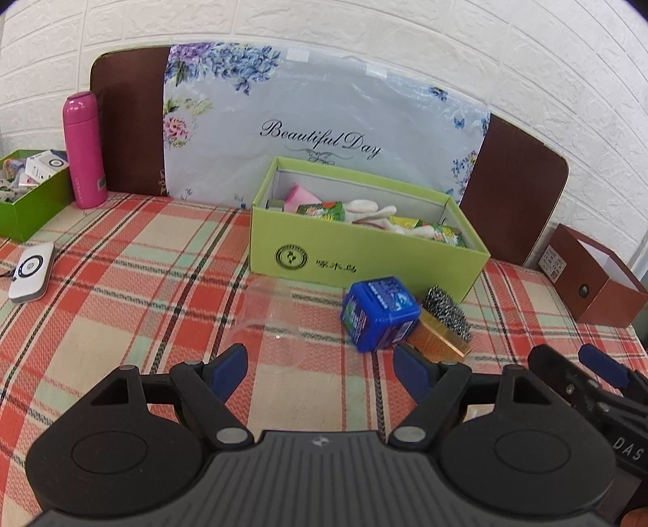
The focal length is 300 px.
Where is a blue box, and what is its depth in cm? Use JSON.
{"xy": [379, 313], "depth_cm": 26.8}
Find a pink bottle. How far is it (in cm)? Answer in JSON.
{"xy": [84, 167], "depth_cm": 35.4}
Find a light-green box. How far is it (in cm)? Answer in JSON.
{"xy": [288, 246], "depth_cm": 32.3}
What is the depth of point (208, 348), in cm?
26.4
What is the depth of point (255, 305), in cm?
31.6
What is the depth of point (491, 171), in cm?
41.7
